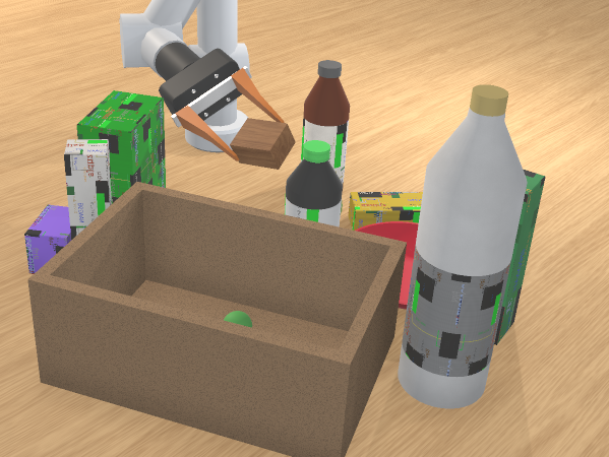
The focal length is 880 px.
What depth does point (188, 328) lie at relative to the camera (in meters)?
0.754

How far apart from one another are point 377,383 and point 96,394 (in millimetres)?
271

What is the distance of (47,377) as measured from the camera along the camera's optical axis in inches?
33.29

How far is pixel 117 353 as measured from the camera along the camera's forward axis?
2.619ft

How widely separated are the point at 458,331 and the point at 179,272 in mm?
332

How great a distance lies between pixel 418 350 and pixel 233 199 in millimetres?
422

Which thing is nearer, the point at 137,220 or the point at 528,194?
the point at 528,194

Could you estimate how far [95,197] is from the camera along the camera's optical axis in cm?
91.5

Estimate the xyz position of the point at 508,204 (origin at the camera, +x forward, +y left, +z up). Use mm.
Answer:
(738, -172, 20)

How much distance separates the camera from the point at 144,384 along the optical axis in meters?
0.806

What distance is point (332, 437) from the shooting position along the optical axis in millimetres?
760

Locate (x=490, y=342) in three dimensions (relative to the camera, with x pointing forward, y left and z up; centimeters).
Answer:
(82.8, -17.5, -10.7)

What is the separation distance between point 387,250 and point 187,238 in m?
0.223

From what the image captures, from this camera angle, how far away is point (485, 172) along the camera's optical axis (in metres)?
0.727

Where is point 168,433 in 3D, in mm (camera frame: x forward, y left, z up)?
(805, 123, -185)

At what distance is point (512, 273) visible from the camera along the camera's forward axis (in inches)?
35.10

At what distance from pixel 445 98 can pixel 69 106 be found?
0.627 m

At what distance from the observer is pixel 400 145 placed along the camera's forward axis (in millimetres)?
1337

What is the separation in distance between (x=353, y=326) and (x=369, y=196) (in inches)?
15.31
